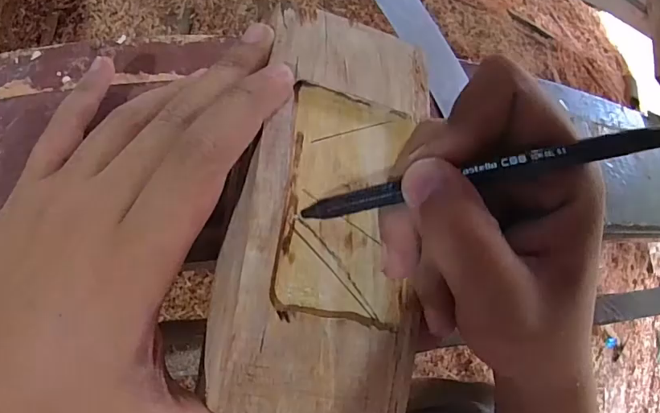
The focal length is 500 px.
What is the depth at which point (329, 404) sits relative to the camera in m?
0.166

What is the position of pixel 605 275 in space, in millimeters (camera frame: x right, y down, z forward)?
(699, 119, 1087)

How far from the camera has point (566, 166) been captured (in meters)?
0.151

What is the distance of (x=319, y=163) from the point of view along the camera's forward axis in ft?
0.632

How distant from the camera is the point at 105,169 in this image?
0.166 m

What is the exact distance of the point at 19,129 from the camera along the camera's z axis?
199mm

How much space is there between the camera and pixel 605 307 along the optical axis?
0.390 m

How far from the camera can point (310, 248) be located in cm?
18.3

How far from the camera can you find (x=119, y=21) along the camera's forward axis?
2.379ft

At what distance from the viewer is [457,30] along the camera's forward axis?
3.073ft
